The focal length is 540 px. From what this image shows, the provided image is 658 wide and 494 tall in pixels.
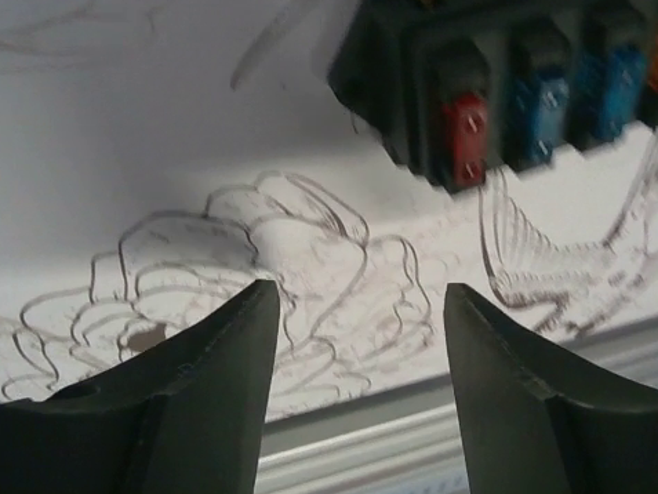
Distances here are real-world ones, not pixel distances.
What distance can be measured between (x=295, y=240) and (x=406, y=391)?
0.423 feet

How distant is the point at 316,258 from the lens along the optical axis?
0.162 metres

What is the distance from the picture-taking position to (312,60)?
0.116 m

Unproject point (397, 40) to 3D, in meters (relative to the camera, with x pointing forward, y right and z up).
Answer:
(0.095, 0.012, 0.037)

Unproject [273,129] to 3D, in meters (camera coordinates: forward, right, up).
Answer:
(0.126, -0.013, 0.027)

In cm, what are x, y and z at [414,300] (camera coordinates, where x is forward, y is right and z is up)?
(19.3, 3.1, -1.9)

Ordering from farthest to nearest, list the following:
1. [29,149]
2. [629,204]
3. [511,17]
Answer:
[629,204], [29,149], [511,17]

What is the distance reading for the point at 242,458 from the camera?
0.108 meters

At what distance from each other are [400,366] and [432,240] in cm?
7.5

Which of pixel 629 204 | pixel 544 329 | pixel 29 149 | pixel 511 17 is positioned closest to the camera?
pixel 511 17

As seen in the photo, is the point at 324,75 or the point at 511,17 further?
the point at 324,75

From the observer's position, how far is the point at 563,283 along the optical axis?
0.213m

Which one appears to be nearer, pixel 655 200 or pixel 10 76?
pixel 10 76

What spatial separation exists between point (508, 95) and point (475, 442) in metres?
0.067

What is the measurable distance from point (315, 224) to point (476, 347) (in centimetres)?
6.5

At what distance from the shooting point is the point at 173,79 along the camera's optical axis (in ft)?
0.364

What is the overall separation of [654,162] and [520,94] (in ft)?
0.347

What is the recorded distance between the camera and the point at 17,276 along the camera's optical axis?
13.8 cm

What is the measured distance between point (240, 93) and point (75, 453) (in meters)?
0.084

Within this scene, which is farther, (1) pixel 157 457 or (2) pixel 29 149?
(2) pixel 29 149

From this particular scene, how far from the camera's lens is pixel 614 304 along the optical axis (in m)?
0.240

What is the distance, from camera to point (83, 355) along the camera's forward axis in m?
0.167

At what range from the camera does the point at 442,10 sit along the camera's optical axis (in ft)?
0.308
